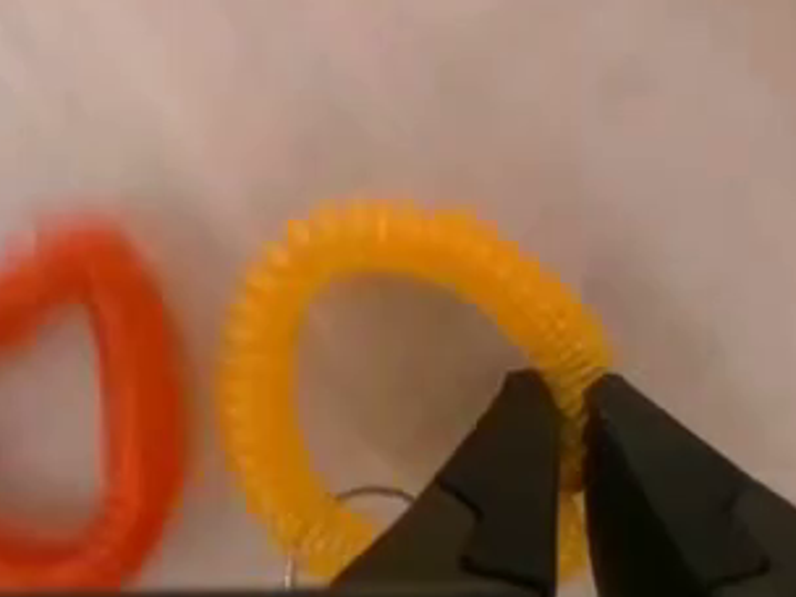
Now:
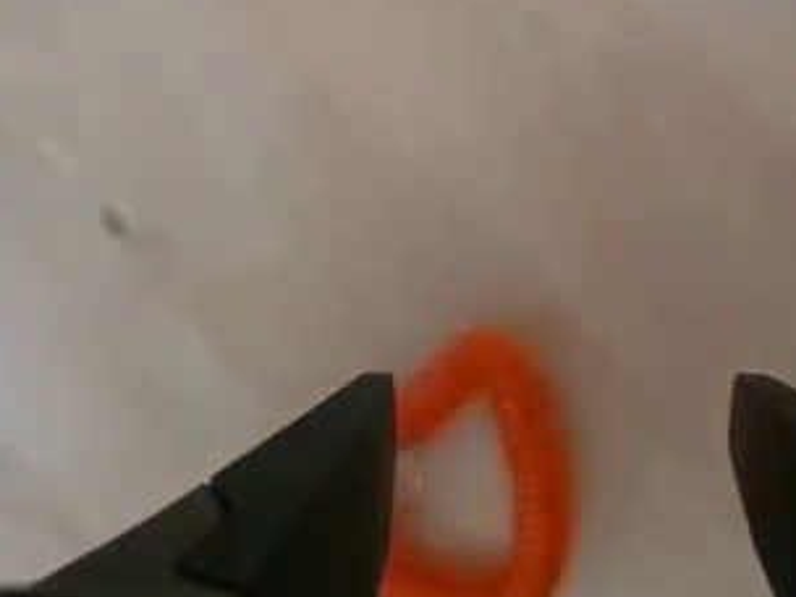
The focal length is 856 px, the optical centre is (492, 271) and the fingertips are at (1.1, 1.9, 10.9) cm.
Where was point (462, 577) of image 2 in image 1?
[18, 530]
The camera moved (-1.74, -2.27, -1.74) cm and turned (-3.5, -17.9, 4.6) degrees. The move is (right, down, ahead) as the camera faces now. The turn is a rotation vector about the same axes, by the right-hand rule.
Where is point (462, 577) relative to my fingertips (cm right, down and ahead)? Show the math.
In image 1: (18, 530)
Lens distortion: small
With the camera's turn undone = (18, 530) rotated by (3.5, 17.9, -4.6) degrees = (346, 472)
Parallax in x = 346 - 462 = -116 px
Pixels from centre = 346 - 492 = -146 px
Depth = (focal length * move right - pixels from centre * move ahead) / parallax = (856 * (-1.74) - (-146) * (-1.74)) / (-116) = (-1489.44 - 254.04) / (-116) = -1743.48 / (-116) = 15.0 cm
Right of the camera = (x - centre x) * depth / focal length = (462 - 492) * 15.0 / 856 = -0.5 cm
Down from the camera = (y - centre y) * depth / focal length = (577 - 271) * 15.0 / 856 = 5.4 cm
From the fingertips = (right, down, depth) - fingertips = (-0.5, 5.4, 15.0) - (1.1, 1.9, 10.9) = (-1.6, 3.5, 4.1) cm
Between the fingers? no
